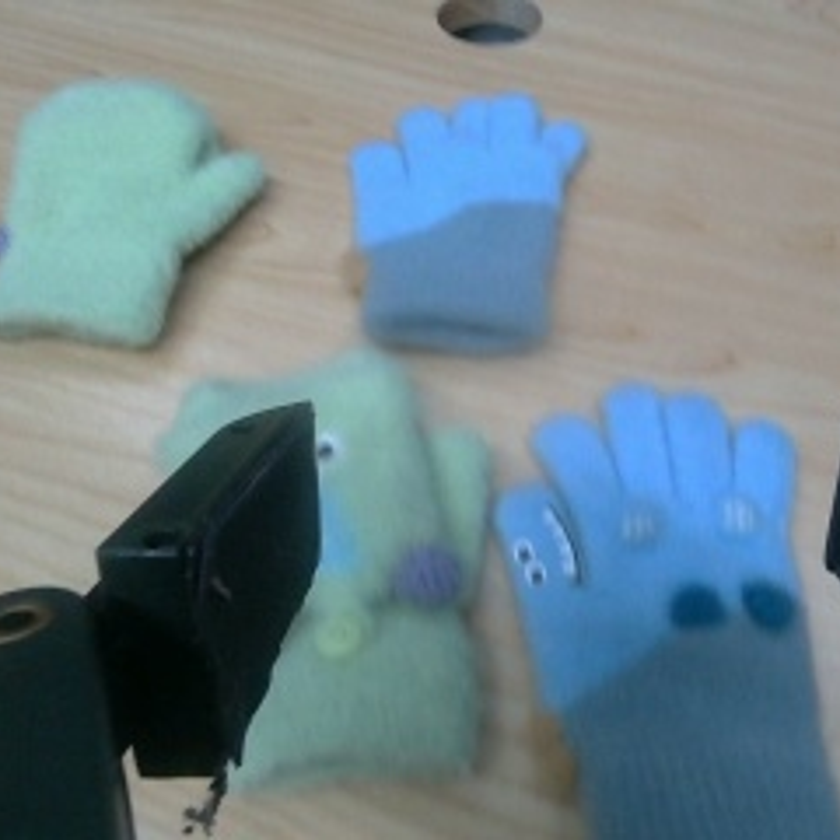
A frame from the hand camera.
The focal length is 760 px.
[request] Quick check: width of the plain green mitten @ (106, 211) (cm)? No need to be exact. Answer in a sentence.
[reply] The width across the plain green mitten @ (106, 211) works out to 7 cm.
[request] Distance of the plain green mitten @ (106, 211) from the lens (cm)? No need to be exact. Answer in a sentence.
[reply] Relative to the camera, the plain green mitten @ (106, 211) sits at a depth of 25 cm.
